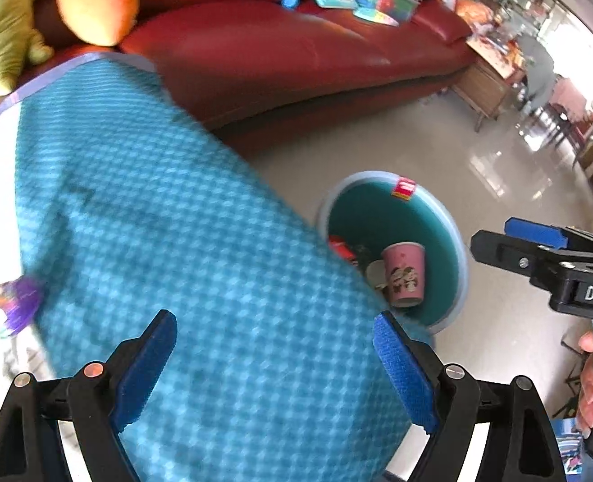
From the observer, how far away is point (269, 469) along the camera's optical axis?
0.471ft

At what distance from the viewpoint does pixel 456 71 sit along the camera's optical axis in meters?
1.121

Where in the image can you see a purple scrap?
[17,305]

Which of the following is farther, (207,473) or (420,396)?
(207,473)

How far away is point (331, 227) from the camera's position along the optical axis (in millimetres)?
432

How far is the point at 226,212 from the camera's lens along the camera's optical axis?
224 mm

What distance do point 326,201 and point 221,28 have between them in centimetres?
55.6

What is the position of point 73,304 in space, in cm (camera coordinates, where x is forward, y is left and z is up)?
(15.7, 16.9, -4.9)

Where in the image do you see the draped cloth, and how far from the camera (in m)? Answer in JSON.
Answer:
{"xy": [191, 219], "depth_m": 0.213}

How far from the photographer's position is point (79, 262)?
6.78 inches

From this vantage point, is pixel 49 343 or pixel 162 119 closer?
pixel 49 343

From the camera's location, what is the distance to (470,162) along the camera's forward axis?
3.960 feet

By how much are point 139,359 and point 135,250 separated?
5.67 inches

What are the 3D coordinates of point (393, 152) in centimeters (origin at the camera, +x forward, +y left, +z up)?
(104.9, -40.2, 35.9)

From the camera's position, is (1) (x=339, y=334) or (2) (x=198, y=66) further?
(2) (x=198, y=66)

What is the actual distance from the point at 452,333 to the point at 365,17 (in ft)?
3.861

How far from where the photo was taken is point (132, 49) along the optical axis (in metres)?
0.455

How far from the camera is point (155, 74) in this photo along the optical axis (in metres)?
0.389

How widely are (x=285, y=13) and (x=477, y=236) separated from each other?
2.882ft
